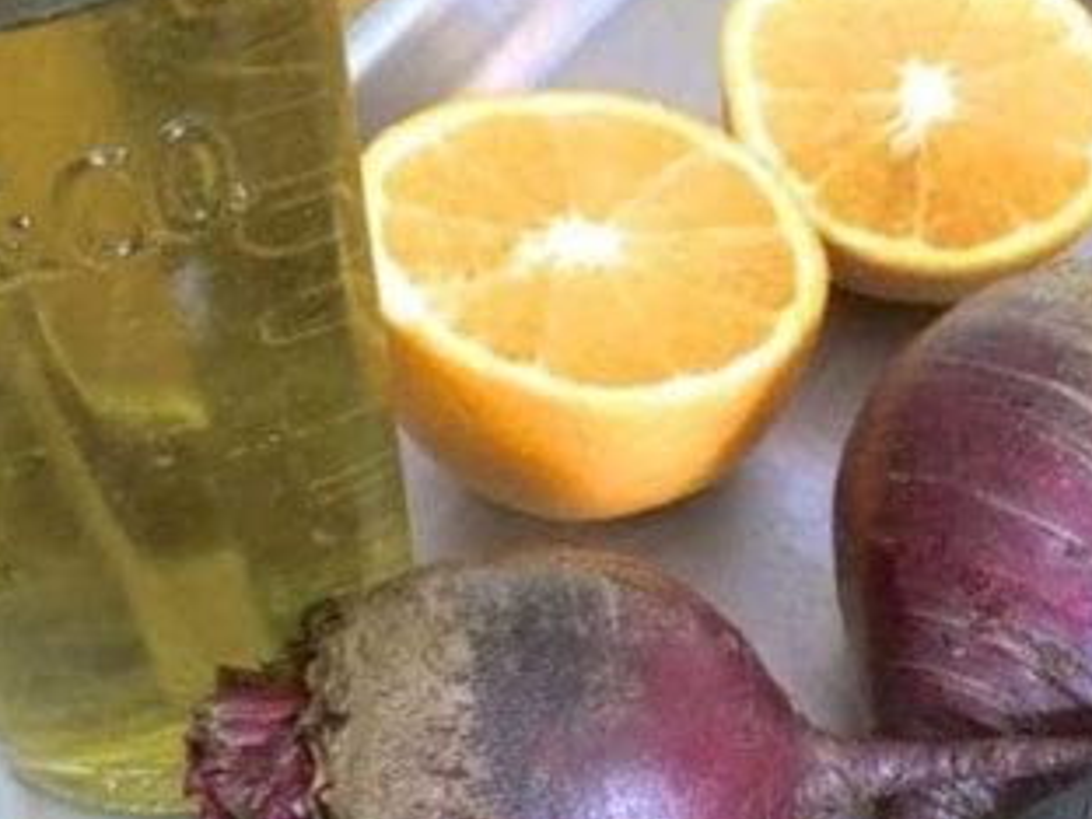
From the camera's point of view, is the halved orange at (586, 295) or the purple beet at (540, 789) farther away? Tell me briefly. It's the halved orange.
From the camera's point of view, is point (733, 274) or the beet with green stem at (624, 631) farther away? Tell me briefly. It's point (733, 274).
From the camera's point of view, is point (691, 712) or point (449, 145) farther away? Tell me briefly. It's point (449, 145).
distance camera point (789, 243)
Report lengths in inches. Tell me briefly. It's about 27.3 in away.
